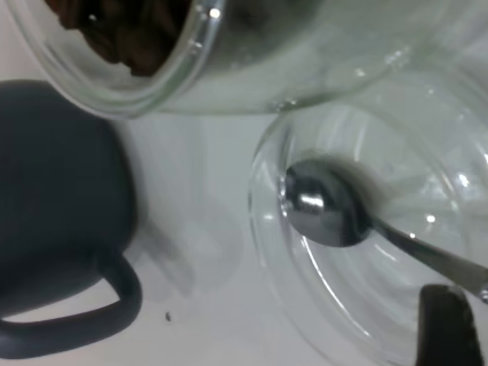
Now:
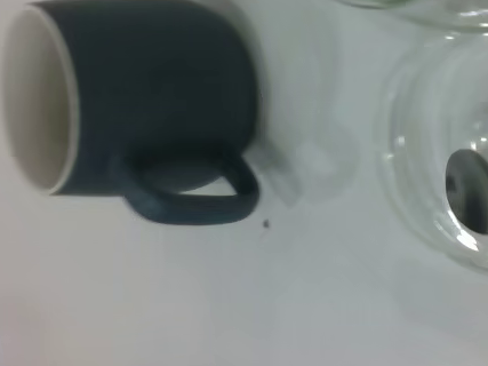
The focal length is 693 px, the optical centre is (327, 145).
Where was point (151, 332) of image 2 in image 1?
out of view
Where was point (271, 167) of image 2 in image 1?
[161, 254]
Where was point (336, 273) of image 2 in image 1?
out of view
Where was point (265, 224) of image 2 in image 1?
[167, 317]
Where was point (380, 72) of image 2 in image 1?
[242, 139]
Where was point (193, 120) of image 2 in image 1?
[48, 226]
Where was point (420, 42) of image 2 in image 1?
[274, 102]
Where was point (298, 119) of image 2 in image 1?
[176, 199]
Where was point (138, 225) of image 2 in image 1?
hidden
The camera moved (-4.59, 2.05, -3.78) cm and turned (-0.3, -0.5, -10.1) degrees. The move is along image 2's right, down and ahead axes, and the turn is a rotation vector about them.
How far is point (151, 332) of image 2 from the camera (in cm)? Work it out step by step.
In image 1: out of view, so can't triangulate
Estimated depth: about 41.7 cm
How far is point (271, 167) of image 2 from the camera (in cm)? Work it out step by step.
In image 1: (161, 254)
Lens distortion: small
With the camera's turn undone = (161, 254) rotated by (0.3, 0.5, 10.1) degrees = (151, 220)
Shift in x = 151 - 271 = -120 px
Pixels from centre = 151 - 327 = -176 px
Depth = (focal length * move right - pixels from centre * move ahead) / shift = (693 * (-4.59) - (-176) * (-3.78)) / (-120) = (-3180.87 - 665.28) / (-120) = -3846.15 / (-120) = 32.1 cm
